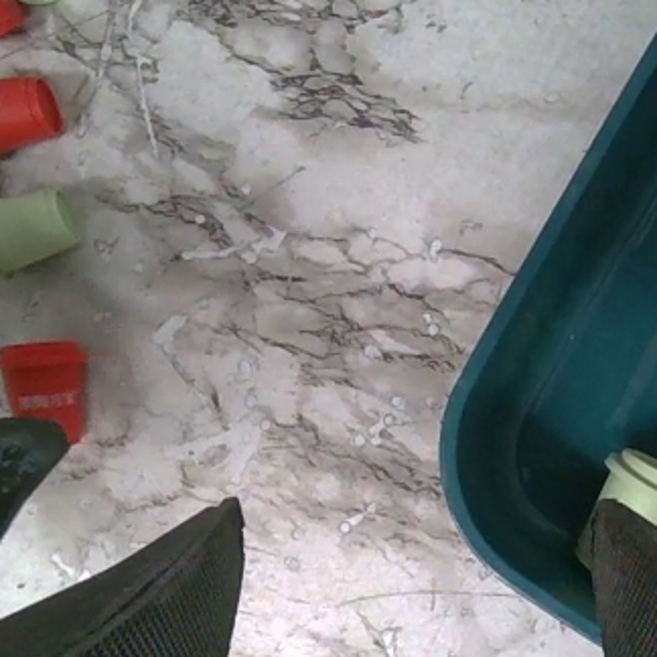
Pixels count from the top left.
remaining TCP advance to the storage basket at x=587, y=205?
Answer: The storage basket at x=587, y=205: 14.0 centimeters.
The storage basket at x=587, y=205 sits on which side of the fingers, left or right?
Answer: Right, as far as I can tell.
